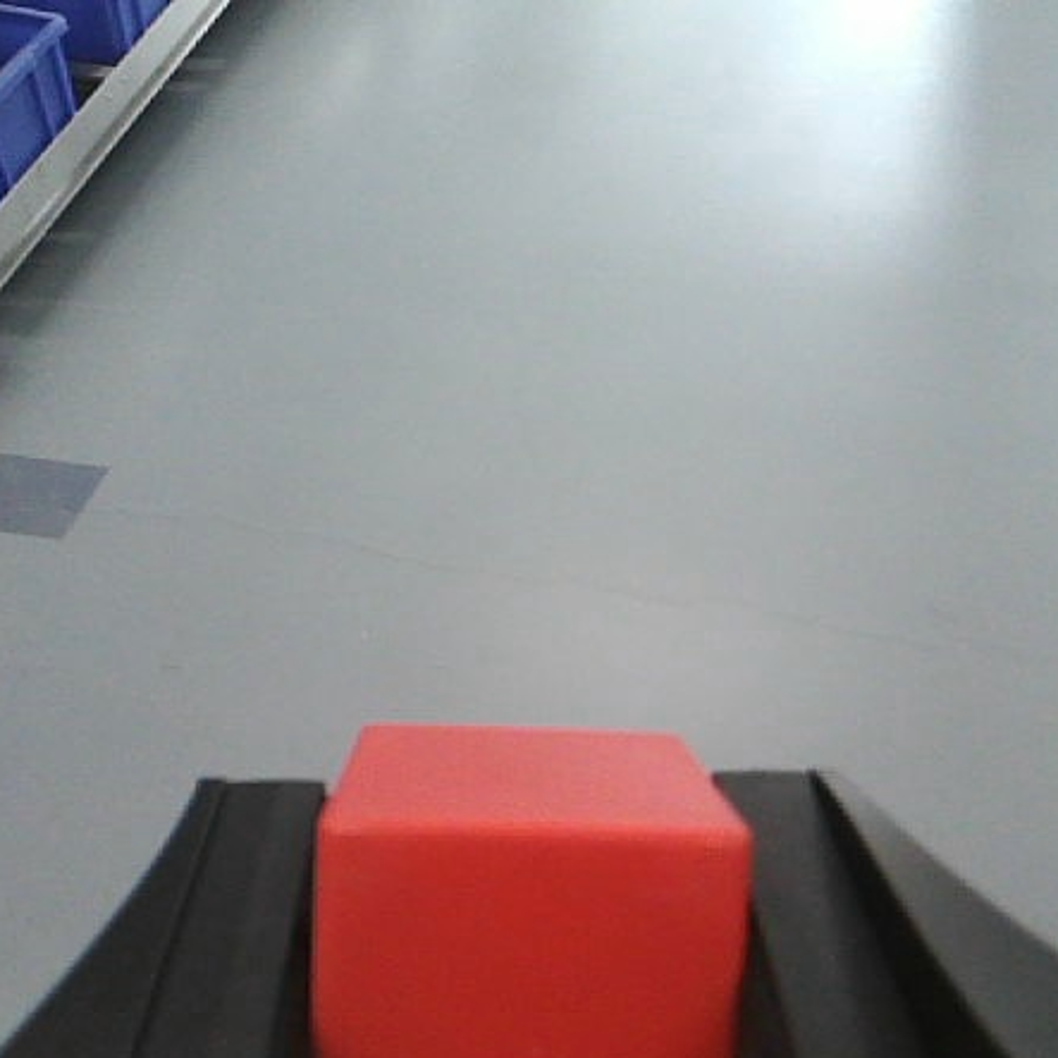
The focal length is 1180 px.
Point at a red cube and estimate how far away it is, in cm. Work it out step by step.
Pixel: (531, 944)
Edge pixels: (314, 935), (748, 935)
Size in pixels = 748 - 314 = 434 px
Real size ≈ 3.5 cm
Distance = focal length × real size / size in pixels = 1180 × 3.5 / 434 = 9.5 cm
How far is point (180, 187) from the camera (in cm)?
200.3
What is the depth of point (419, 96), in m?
2.163
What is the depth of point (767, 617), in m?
1.410
